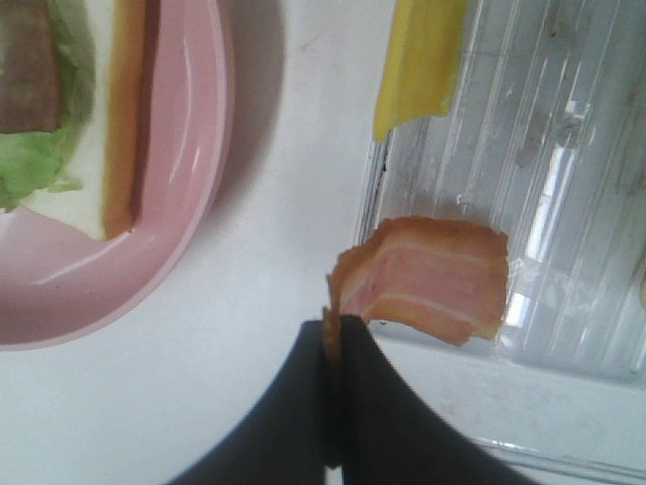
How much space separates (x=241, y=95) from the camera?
0.189 m

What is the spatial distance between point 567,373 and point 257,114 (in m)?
0.160

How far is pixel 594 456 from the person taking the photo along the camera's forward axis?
21.5cm

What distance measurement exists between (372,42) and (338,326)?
110mm

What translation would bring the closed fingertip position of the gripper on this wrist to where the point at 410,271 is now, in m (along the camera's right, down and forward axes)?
(0.027, -0.021, 0.070)

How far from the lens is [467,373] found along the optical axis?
0.211 meters

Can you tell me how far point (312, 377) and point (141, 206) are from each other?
132mm

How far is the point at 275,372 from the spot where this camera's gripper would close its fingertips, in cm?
11.2

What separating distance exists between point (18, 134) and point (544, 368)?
215mm

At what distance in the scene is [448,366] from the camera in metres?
0.211

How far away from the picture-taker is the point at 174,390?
23.0 cm

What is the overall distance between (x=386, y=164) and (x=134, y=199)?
0.097m

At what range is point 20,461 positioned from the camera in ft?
0.823

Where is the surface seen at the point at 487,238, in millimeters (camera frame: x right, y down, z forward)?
(60, 6, 186)

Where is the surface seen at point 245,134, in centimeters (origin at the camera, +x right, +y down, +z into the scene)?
(-2.9, -3.4, 19.3)

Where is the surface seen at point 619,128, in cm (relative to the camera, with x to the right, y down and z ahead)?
(10.3, -3.3, 17.7)

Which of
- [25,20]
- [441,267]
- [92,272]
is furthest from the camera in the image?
[92,272]

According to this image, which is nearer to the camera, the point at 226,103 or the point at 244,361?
the point at 226,103

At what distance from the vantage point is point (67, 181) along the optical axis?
17.8 cm

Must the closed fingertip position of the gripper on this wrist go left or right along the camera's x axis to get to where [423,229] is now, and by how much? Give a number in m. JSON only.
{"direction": "right", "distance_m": 0.032}

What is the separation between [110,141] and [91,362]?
11.1 centimetres

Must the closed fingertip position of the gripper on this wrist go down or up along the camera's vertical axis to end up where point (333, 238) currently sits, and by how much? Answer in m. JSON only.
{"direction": "up", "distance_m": 0.033}

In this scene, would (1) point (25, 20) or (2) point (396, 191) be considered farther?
(2) point (396, 191)

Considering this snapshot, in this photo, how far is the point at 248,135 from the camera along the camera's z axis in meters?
0.193

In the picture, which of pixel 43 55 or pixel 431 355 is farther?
pixel 431 355

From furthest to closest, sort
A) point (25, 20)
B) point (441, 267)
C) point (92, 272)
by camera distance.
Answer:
point (92, 272), point (441, 267), point (25, 20)

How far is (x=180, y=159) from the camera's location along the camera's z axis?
19.1cm
